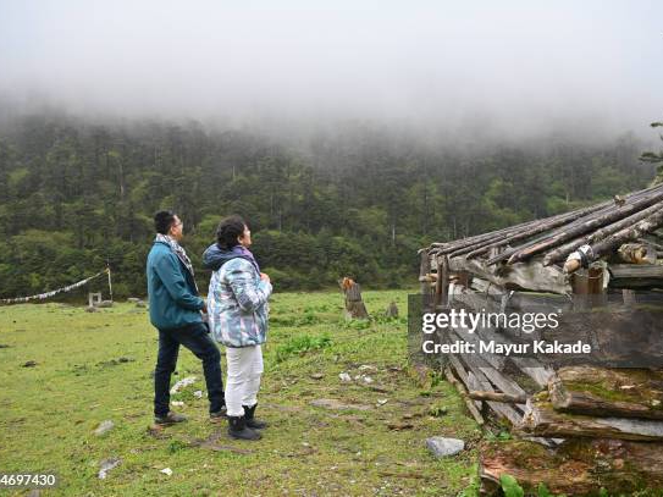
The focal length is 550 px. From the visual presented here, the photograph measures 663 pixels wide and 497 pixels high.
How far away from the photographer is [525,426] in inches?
167

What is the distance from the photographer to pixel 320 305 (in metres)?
24.8

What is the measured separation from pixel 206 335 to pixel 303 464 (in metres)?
1.95

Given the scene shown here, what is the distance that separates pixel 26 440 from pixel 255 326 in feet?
11.9

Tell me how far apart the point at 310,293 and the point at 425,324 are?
35.2 m

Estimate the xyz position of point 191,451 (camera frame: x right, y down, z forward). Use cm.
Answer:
(-146, 211, 577)

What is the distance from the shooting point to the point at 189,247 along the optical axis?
186 feet

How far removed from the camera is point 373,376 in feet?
30.0

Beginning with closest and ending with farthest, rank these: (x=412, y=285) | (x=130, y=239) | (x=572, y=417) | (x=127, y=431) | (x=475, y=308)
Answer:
(x=572, y=417), (x=127, y=431), (x=475, y=308), (x=412, y=285), (x=130, y=239)

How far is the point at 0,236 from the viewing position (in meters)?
64.1

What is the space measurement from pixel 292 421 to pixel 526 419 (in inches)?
128

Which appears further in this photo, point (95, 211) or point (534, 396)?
point (95, 211)

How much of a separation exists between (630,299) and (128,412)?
648 centimetres

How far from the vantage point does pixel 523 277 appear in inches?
197

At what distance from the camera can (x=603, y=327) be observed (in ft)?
14.0

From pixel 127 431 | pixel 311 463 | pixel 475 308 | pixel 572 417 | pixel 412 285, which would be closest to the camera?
pixel 572 417

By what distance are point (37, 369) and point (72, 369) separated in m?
1.08

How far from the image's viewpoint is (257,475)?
500cm

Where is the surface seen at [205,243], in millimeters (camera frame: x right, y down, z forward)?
(-13182, -511, 58042)

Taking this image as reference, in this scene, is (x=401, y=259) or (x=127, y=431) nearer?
(x=127, y=431)

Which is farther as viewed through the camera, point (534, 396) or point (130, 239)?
point (130, 239)

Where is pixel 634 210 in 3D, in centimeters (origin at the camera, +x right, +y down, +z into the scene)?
(254, -32, 459)

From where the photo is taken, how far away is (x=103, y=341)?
662 inches
